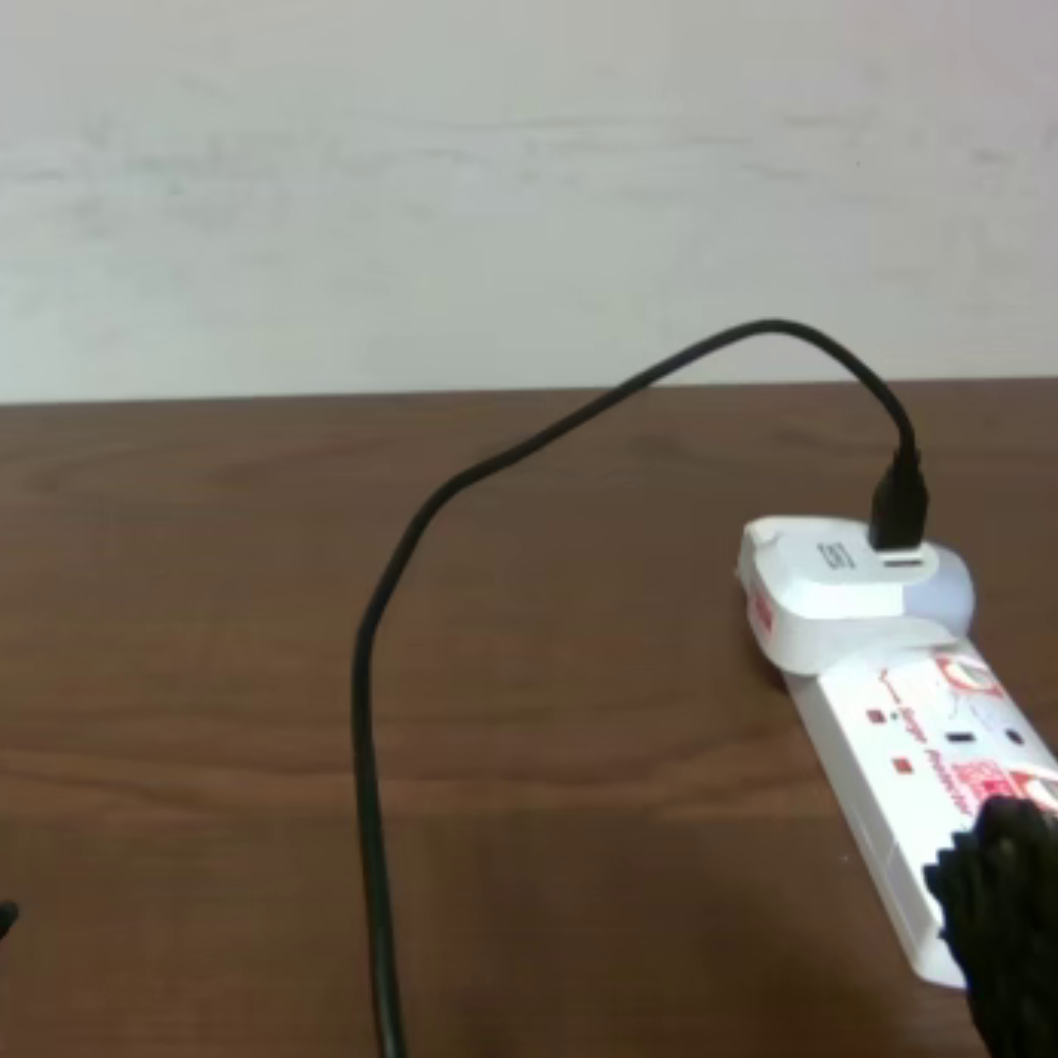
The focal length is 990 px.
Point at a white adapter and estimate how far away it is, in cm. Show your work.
Pixel: (858, 611)
Opposite edges: (827, 769), (999, 683)
Size in pixels = √((999 − 827)² + (769 − 683)²) = 192 px
Physical size ≈ 6.6 cm
Distance = focal length × physical size ÷ size in pixels = 990 × 6.6 ÷ 192 = 34.0 cm
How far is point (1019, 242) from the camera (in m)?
0.56
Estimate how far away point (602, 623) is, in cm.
39.7
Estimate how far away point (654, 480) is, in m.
0.50
